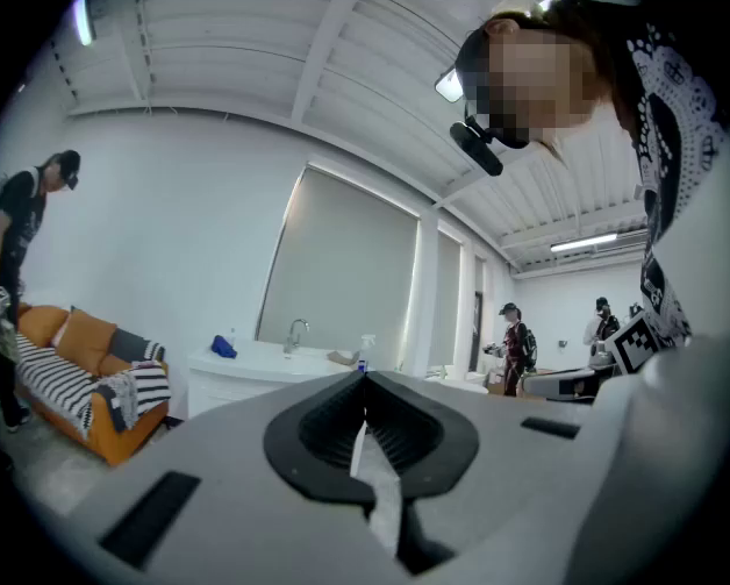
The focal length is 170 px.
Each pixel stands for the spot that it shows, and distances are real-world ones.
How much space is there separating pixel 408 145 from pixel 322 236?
136.7 centimetres

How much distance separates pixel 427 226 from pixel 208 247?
2.31m

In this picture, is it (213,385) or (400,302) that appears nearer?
(213,385)

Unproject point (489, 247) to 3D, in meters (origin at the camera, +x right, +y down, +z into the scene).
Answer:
(2.501, -0.895, 3.034)

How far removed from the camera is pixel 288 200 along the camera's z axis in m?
1.29

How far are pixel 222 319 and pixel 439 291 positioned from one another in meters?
2.47

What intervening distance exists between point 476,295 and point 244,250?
3.35 meters

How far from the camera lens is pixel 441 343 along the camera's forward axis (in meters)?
2.34

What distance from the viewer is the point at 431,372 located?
7.083 ft

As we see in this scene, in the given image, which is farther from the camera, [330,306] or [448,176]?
[448,176]

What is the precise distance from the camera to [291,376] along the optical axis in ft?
2.46

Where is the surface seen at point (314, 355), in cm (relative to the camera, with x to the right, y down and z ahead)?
(-37.1, 46.4, 123.3)

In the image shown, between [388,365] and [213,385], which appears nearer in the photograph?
[213,385]

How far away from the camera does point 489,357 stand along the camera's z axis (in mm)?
2742

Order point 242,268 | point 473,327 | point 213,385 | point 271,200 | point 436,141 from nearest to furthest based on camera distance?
point 213,385
point 242,268
point 271,200
point 436,141
point 473,327

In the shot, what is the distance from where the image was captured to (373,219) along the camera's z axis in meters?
1.89

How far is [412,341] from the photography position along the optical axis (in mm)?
1949

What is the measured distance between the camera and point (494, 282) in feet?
9.86

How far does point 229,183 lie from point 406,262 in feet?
6.42

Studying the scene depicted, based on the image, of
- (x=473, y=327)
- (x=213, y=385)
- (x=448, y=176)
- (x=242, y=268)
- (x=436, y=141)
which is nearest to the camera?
(x=213, y=385)

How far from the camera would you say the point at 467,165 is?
5.297 ft

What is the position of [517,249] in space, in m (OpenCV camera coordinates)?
(3.232, -0.889, 2.980)

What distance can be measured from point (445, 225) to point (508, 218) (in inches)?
47.85
